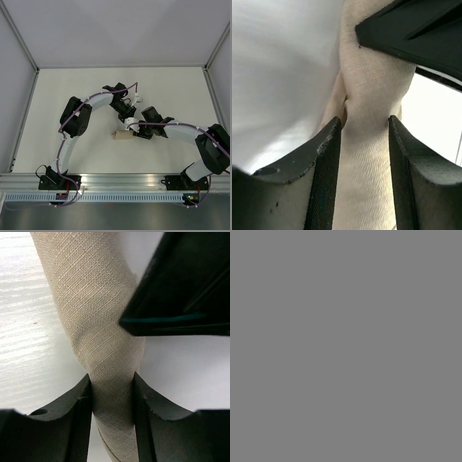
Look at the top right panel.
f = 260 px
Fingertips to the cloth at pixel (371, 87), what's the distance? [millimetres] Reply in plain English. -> From the end effector fingertips to the cloth at pixel (371, 87) it is 20 millimetres.
